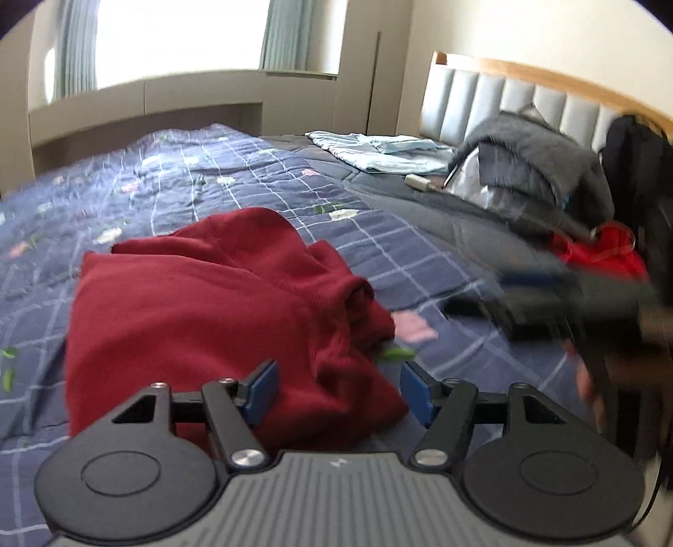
(1) what depth is the spot at [430, 107] at
Solution: 143.5 cm.
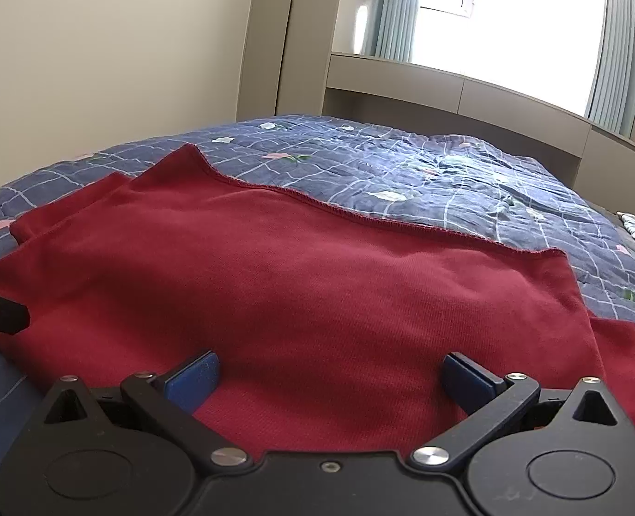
(2) what depth is the spot at [261, 75] at
Solution: 174.3 cm.
